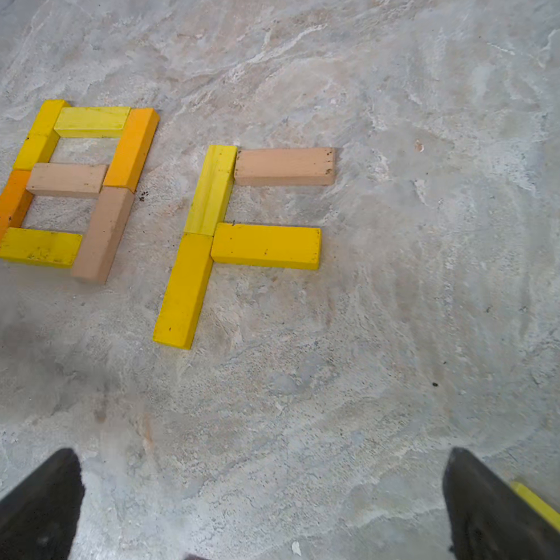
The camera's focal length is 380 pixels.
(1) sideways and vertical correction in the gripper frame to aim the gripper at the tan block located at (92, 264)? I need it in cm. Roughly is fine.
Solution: Left by 15 centimetres, down by 8 centimetres.
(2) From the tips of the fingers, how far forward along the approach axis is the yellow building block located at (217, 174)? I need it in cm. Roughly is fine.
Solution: 29 centimetres.
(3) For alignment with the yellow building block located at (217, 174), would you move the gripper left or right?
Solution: Left.
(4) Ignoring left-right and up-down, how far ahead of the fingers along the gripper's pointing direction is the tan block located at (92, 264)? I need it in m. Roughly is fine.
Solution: 0.24 metres.
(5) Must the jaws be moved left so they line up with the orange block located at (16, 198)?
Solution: Yes.
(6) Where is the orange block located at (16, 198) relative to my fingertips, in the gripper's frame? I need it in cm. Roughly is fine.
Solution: Left by 26 centimetres, down by 5 centimetres, forward by 32 centimetres.
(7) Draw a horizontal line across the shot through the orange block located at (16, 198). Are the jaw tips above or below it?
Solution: Below.
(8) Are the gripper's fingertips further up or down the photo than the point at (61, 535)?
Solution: Up.
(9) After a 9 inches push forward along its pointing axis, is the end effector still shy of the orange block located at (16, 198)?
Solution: Yes.
